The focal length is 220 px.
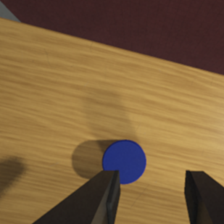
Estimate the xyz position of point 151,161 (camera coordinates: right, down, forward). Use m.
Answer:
(0.042, 0.053, 0.224)

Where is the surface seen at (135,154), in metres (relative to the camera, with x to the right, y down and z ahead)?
(0.021, 0.038, 0.190)

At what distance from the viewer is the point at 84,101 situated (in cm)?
23.9

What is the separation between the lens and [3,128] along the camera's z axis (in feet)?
0.801

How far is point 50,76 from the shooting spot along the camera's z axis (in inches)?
9.67

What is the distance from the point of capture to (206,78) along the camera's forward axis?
22.8cm

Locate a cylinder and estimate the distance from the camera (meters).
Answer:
[125, 160], 0.190 meters

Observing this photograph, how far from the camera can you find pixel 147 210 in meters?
0.219

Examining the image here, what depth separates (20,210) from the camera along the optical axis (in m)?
0.233

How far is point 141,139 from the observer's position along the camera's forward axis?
0.228m

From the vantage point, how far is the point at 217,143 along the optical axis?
0.716ft
